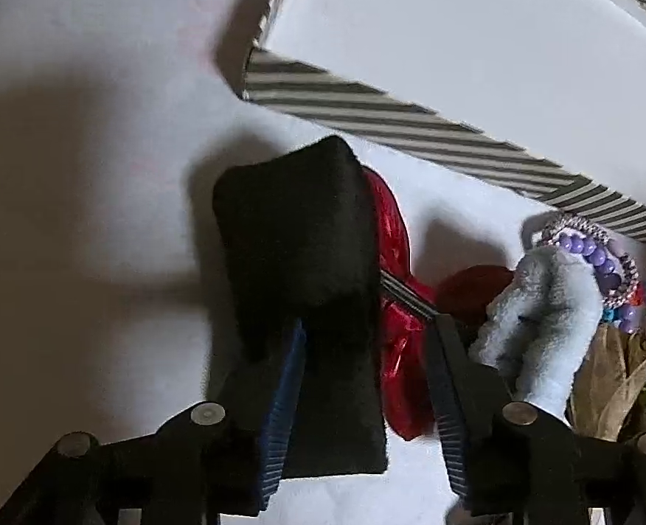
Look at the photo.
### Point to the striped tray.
(x=462, y=138)

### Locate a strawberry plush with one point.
No strawberry plush in view, so I can't say.

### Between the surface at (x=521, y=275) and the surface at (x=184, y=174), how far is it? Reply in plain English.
Around 0.128 metres, point to point.

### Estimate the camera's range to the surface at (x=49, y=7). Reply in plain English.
0.162 metres or so.

